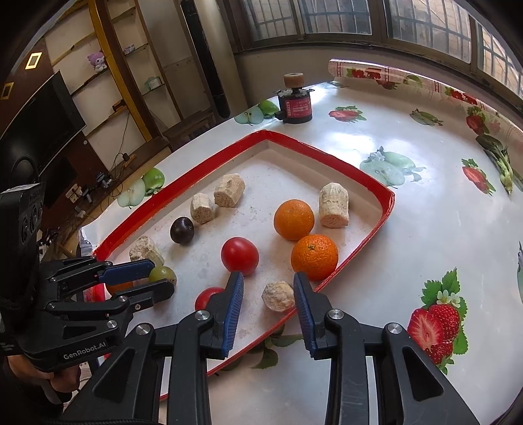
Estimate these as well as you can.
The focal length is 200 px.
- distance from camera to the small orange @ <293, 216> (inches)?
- 6.3 inches
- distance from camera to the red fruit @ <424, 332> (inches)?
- 4.1 inches
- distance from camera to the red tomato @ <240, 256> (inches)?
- 5.8 inches
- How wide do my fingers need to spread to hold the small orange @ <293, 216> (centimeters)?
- 3.3 centimeters
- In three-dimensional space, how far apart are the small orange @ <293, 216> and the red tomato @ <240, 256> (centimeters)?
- 5.2 centimeters
